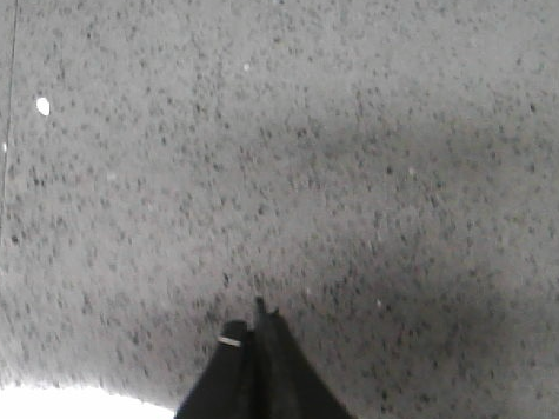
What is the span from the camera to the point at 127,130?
0.232 metres

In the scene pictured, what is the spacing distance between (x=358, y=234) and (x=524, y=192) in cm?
7.1

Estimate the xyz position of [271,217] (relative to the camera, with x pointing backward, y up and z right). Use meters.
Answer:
(-0.233, -0.003, -0.003)

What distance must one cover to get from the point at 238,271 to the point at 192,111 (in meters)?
0.068

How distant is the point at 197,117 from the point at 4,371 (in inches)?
4.82

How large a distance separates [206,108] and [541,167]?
141 mm

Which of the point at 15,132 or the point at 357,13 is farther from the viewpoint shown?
the point at 357,13

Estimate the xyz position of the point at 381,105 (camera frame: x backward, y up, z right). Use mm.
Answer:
(-245, 44, 43)

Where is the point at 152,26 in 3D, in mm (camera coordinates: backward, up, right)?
(-240, 76, -53)

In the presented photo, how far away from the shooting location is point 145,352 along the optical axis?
220mm

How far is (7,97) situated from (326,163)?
0.432 feet

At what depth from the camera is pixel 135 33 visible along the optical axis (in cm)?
23.9

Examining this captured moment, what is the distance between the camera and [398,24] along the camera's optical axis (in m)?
0.251

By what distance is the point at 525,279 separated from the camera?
0.240m

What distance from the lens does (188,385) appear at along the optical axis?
219mm

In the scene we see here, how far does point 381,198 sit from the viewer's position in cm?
23.9

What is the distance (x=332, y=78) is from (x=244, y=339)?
0.539ft

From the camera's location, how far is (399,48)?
0.250 meters

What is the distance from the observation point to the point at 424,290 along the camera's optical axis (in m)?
0.235

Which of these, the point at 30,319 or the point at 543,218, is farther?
the point at 543,218
